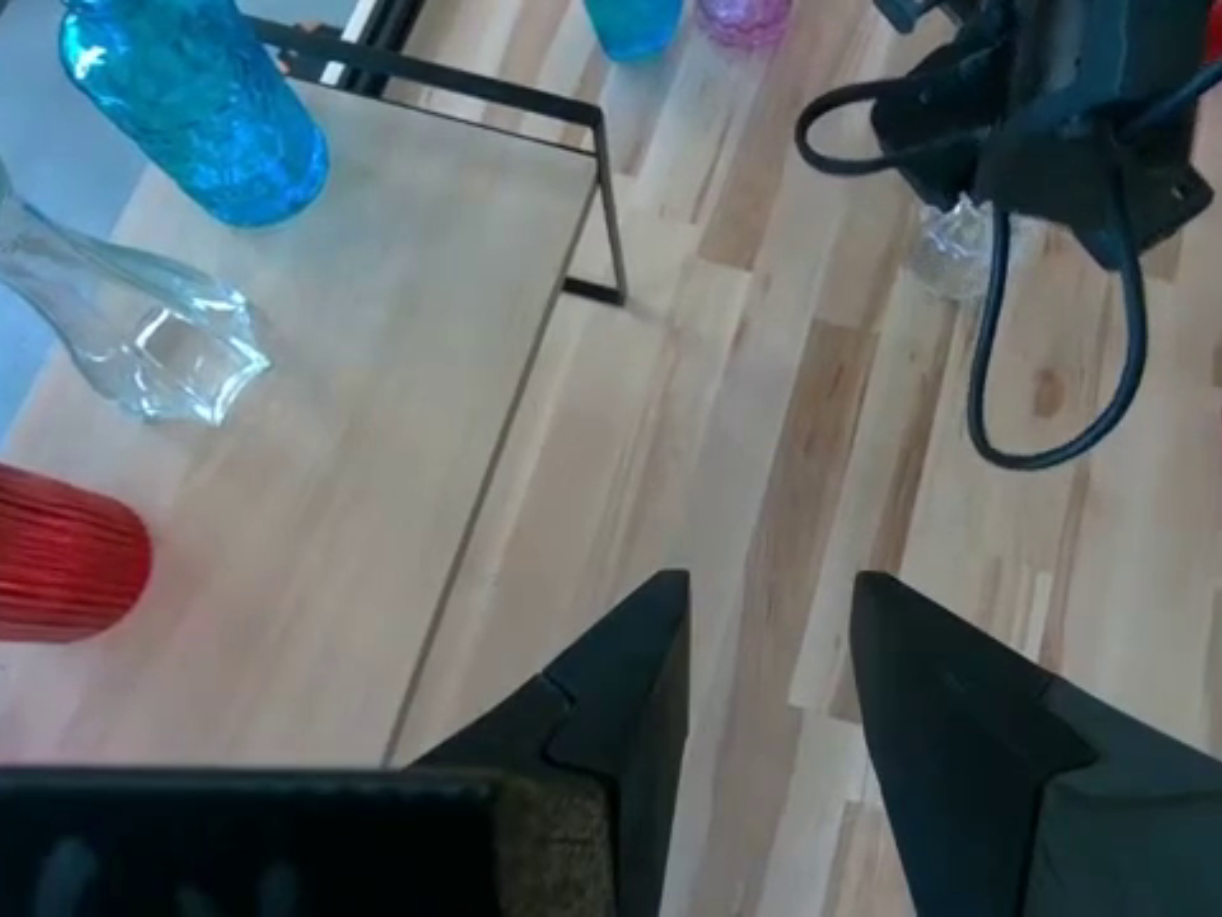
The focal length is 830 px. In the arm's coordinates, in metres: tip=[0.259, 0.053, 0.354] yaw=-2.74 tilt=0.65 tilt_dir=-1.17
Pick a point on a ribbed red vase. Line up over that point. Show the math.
Ribbed red vase: at (21, 556)
Spot straight below the gripper: (729, 697)
Error right in the picture ≈ -0.232 m
Error up in the picture ≈ 0.037 m
Picture right, in the arm's axes = (cos(yaw), sin(yaw)) = (cos(-2.74), sin(-2.74)) = (-0.920, -0.391)
Picture up, in the arm's axes = (-sin(yaw), cos(yaw)) = (0.391, -0.920)
Move = error right × picture right + error up × picture up = -0.232 × (-0.920, -0.391) + 0.037 × (0.391, -0.920) = (0.228, 0.057) m
Goal = tip + move = (0.259, 0.053) + (0.228, 0.057) = (0.487, 0.110) m
Distance to move = √(0.228² + 0.057²) = 0.235 m
Lined up before moving (within 0.02 m)? 0.235 ≥ 0.02, so no
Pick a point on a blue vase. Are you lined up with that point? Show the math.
Blue vase: at (169, 62)
Spot straight below the gripper: (729, 697)
Error right in the picture ≈ -0.197 m
Error up in the picture ≈ 0.204 m
Picture right, in the arm's axes = (cos(yaw), sin(yaw)) = (cos(-2.74), sin(-2.74)) = (-0.920, -0.391)
Picture up, in the arm's axes = (-sin(yaw), cos(yaw)) = (0.391, -0.920)
Move = error right × picture right + error up × picture up = -0.197 × (-0.920, -0.391) + 0.204 × (0.391, -0.920) = (0.261, -0.111) m
Goal = tip + move = (0.259, 0.053) + (0.261, -0.111) = (0.520, -0.058) m
Distance to move = √(0.261² + (-0.111)²) = 0.284 m
Lined up (within 0.02 m)? 0.284 ≥ 0.02, so no
